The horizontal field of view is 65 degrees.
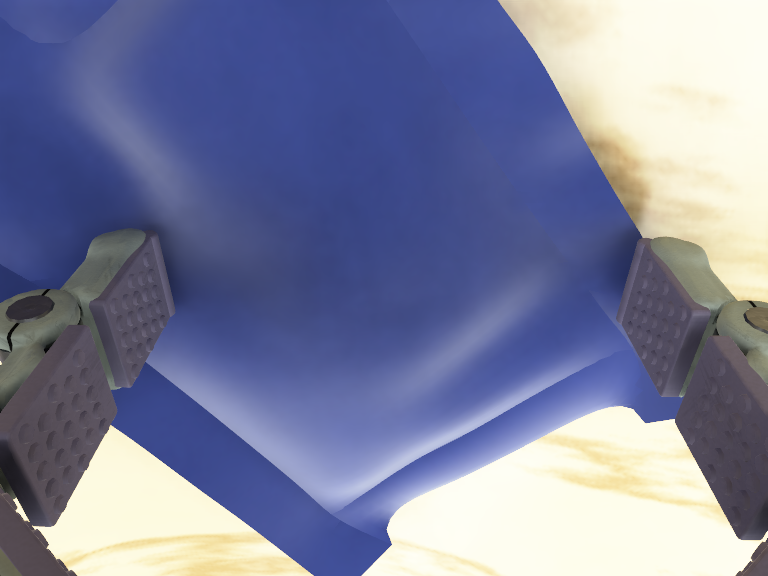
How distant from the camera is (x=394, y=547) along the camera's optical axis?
0.222 m

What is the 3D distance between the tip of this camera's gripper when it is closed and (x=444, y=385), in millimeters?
37

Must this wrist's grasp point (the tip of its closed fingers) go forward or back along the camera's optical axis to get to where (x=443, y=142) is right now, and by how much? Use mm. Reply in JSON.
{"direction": "back", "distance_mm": 19}

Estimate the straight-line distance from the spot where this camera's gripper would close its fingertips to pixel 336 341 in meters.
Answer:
0.021

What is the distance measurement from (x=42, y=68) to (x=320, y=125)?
58mm

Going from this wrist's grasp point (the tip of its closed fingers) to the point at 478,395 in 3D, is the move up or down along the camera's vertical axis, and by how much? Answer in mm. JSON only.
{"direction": "down", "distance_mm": 32}

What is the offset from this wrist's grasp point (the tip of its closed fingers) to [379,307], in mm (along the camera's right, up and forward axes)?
(-4, -8, -4)

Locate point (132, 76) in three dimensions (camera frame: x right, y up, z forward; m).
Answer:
(-0.047, 0.039, 0.112)

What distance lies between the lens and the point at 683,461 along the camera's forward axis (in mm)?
193

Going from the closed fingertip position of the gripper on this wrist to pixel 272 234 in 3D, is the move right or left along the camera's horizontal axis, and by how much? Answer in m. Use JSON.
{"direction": "left", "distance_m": 0.026}

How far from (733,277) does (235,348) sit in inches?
4.98

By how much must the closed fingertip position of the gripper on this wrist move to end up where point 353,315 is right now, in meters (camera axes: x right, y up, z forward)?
(-0.010, -0.010, -0.004)

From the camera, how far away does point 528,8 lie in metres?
0.119

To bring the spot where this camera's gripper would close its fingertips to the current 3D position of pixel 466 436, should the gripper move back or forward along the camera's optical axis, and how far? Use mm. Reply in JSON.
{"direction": "forward", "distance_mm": 37}

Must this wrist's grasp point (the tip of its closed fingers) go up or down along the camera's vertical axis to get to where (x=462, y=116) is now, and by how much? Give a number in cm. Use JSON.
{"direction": "up", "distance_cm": 3.1}

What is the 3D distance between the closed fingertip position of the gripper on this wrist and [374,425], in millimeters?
45

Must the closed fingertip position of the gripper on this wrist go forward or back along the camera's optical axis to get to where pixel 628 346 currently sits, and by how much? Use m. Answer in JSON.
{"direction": "forward", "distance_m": 0.020}

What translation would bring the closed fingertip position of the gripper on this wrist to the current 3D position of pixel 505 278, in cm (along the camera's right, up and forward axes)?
(2.6, -0.1, 0.1)

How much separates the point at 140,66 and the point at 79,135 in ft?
0.086

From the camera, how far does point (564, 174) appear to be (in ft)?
0.434
